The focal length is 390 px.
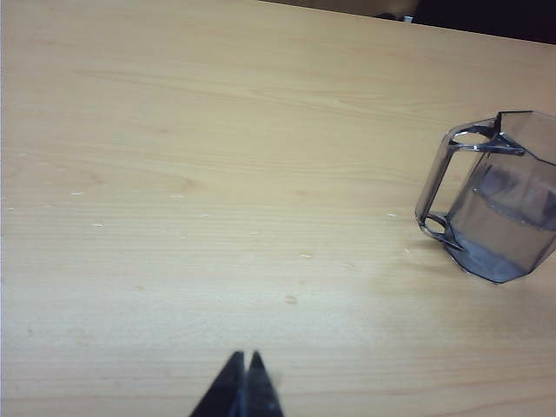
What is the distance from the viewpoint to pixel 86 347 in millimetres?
209

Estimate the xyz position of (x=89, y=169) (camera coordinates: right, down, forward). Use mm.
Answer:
(-158, -32, 318)

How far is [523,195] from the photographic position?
0.789 feet

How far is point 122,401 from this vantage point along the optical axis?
0.191m

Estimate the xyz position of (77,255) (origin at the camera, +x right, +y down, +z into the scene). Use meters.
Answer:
(-0.132, 0.030, 0.253)

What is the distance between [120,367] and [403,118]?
1.322 feet

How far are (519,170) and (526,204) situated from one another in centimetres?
2.4

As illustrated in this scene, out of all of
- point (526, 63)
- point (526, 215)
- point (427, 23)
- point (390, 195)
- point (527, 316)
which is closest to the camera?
point (526, 215)

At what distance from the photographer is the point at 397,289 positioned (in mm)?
271

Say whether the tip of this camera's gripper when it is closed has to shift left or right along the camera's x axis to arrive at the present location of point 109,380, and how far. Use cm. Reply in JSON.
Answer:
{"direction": "left", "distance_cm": 7.9}

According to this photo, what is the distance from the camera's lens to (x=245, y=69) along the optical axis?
51.8cm

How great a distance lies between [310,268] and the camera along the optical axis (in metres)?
0.273

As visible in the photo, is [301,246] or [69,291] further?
[301,246]

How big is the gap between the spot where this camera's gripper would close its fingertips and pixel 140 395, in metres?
0.129

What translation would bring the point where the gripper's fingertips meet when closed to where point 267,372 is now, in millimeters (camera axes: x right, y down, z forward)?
(-1, 50, 119)

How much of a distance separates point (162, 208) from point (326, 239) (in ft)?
0.413

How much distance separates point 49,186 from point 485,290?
328 mm

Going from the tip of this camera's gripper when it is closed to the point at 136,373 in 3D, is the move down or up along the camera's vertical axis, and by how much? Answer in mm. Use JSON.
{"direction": "down", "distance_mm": 46}

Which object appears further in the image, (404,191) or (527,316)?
(404,191)

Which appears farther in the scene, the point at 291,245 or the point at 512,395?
the point at 291,245

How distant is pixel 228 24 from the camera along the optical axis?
64.6cm

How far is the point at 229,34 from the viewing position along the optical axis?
0.614m

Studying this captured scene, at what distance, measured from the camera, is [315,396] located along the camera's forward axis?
0.207 m

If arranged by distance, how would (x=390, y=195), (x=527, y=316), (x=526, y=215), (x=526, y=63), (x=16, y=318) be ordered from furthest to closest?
(x=526, y=63), (x=390, y=195), (x=527, y=316), (x=526, y=215), (x=16, y=318)

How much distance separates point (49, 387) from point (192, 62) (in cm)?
42.3

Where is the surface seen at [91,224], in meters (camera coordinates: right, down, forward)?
(-0.134, 0.010, 0.275)

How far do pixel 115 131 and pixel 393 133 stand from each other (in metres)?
0.291
